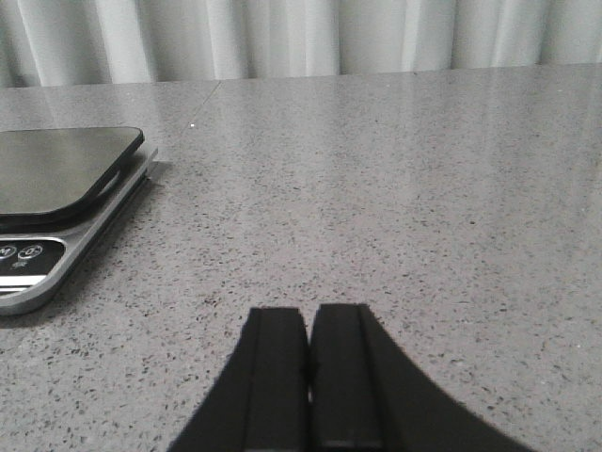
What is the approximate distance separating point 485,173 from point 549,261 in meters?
0.115

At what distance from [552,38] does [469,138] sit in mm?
354

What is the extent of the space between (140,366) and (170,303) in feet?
0.134

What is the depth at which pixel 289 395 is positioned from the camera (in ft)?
0.253

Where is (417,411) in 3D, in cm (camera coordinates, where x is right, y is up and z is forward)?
(1.8, -2.9, 6.9)

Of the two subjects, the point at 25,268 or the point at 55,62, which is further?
the point at 55,62

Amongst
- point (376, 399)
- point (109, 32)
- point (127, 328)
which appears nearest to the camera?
point (376, 399)

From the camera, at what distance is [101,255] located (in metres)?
0.282

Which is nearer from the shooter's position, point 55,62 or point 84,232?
point 84,232

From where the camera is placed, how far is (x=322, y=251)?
273mm

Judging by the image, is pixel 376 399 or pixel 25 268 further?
pixel 25 268

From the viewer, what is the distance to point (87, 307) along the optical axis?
24.0cm

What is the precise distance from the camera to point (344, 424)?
7.4 centimetres

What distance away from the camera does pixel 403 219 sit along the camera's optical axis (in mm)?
301

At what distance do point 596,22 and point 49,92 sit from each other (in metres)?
0.755

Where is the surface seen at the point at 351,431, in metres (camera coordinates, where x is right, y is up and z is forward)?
(0.008, -0.034, 0.073)

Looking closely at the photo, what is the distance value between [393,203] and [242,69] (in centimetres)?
43.5

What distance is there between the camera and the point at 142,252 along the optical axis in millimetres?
283

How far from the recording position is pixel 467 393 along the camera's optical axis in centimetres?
18.4

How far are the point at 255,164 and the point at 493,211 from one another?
0.628ft

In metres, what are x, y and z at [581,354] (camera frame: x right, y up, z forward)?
(0.120, -0.059, 0.198)

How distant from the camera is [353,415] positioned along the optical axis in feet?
0.248

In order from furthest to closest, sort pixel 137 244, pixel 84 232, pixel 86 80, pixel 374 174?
pixel 86 80 → pixel 374 174 → pixel 137 244 → pixel 84 232
